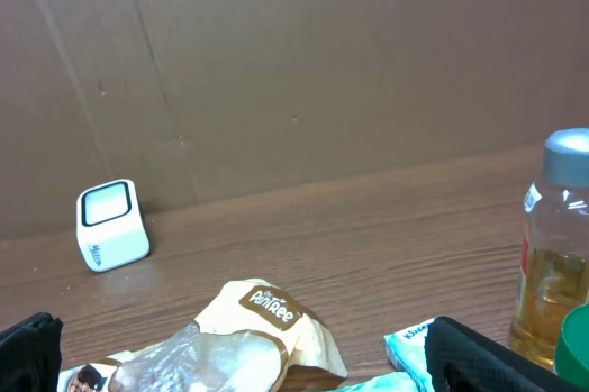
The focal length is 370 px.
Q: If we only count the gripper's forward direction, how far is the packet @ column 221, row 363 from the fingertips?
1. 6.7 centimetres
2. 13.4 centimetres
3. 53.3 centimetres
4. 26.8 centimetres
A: 2
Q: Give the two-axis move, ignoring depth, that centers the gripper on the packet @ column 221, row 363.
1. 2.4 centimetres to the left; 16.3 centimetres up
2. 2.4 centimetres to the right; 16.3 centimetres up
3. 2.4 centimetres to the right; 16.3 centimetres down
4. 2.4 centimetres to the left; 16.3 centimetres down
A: 4
